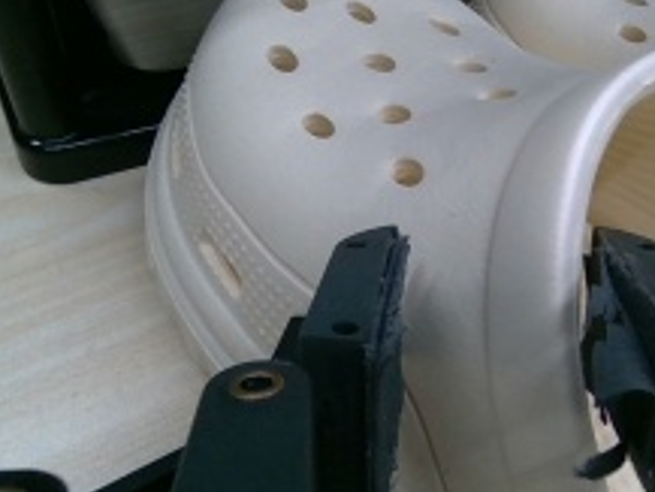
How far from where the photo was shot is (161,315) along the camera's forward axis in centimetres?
18.7

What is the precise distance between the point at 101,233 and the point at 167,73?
0.203ft

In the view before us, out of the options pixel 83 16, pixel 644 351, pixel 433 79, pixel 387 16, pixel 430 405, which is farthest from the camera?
pixel 83 16

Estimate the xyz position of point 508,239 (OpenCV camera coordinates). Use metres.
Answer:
(0.028, -0.001, 0.098)

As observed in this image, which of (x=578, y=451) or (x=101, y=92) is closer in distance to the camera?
(x=578, y=451)

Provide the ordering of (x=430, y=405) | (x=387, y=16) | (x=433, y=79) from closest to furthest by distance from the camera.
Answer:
(x=430, y=405)
(x=433, y=79)
(x=387, y=16)

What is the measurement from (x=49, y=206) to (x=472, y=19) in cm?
13.5

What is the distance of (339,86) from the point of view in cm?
14.7

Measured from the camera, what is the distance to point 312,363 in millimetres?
74

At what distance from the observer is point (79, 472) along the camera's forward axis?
0.16 meters

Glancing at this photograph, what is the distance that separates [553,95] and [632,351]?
0.180ft

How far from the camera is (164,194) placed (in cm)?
17.1

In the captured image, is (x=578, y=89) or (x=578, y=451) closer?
(x=578, y=451)

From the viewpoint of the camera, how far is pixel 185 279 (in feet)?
0.53

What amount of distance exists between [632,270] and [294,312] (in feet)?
0.19

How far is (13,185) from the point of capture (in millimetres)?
215

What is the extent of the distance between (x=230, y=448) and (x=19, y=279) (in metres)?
0.15

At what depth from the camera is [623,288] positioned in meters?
0.08

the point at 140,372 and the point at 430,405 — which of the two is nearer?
the point at 430,405

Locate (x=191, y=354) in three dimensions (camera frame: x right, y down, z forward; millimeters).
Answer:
(-32, 27, 170)

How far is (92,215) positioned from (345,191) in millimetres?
110

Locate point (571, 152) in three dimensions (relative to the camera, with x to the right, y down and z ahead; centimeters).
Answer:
(3.7, -1.4, 9.6)

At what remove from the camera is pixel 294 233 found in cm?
12.8
